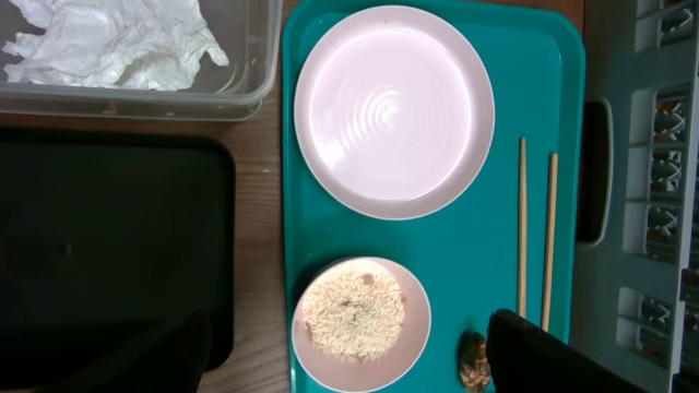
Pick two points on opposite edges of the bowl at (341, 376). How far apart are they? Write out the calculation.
Actual size: about 12.2 cm
Edges: (293, 324), (430, 324)
Size in pixels = 430 - 293 = 137 px
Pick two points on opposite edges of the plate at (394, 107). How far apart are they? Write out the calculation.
Actual size: about 18.5 cm
Edges: (294, 112), (494, 112)
Size in pixels = 494 - 294 = 200 px
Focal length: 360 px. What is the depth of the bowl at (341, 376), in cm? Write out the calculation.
Distance from the camera = focal length * actual size / size in pixels = 360 * 12.2 / 137 = 32.1 cm
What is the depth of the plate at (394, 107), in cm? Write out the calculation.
Distance from the camera = focal length * actual size / size in pixels = 360 * 18.5 / 200 = 33.3 cm
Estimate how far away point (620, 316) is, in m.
0.35
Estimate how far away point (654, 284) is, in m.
0.32
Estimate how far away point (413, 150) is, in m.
0.33
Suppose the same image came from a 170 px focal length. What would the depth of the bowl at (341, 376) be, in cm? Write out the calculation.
Distance from the camera = focal length * actual size / size in pixels = 170 * 12.2 / 137 = 15.1 cm
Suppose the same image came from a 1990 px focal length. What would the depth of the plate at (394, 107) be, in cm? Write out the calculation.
Distance from the camera = focal length * actual size / size in pixels = 1990 * 18.5 / 200 = 184.1 cm
